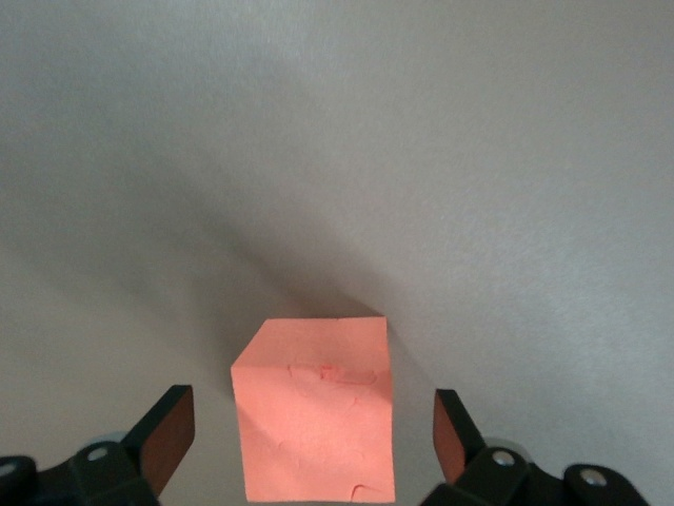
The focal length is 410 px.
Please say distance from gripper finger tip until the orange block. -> 0.030 m
